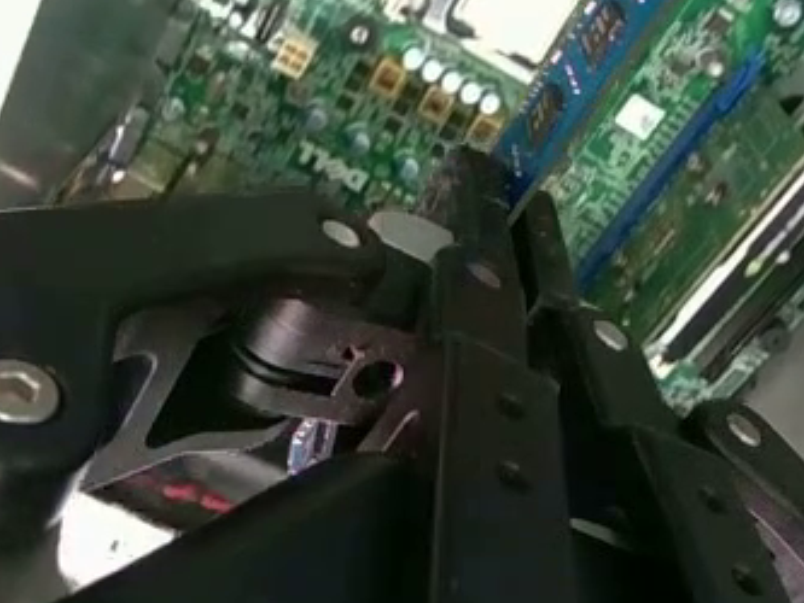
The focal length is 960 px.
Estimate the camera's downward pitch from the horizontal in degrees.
60°
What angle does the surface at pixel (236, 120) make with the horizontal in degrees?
2°
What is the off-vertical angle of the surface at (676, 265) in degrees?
5°
